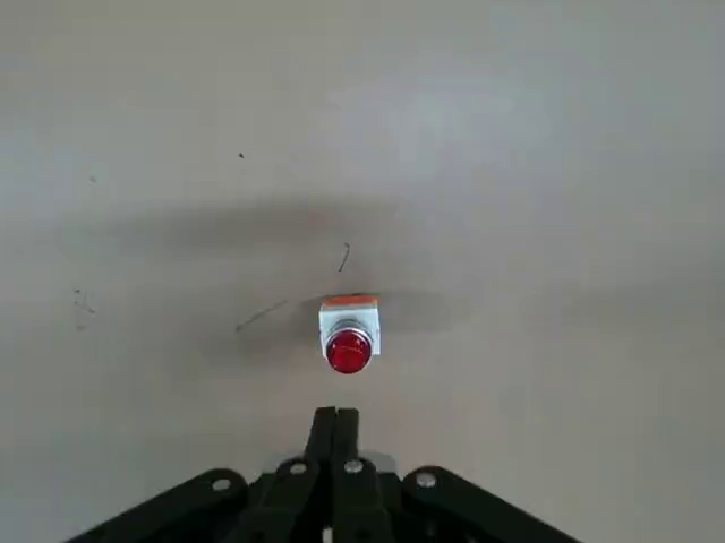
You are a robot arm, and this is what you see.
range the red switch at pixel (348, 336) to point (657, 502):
31.0 centimetres
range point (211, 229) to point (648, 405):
35.3 centimetres
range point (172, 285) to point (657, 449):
39.3 centimetres
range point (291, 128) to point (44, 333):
23.7 centimetres
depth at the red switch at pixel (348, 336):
24.4 centimetres
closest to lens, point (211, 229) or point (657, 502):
Point (211, 229)
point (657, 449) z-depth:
34.4 centimetres
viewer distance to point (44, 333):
32.2 centimetres
